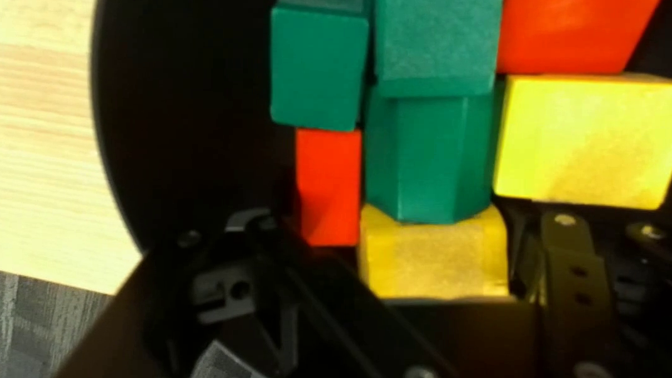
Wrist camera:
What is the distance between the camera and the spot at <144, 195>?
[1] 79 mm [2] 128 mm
[2] 128 mm
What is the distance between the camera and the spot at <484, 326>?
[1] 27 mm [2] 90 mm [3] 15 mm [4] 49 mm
[2] 90 mm
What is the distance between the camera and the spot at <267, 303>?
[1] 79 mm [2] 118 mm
[2] 118 mm
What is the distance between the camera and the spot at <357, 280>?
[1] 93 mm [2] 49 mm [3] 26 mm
[1] 93 mm
